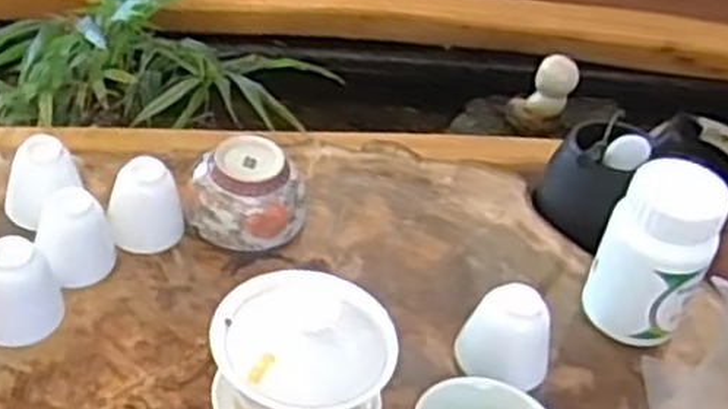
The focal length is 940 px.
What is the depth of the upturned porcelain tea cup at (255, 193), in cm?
62.5
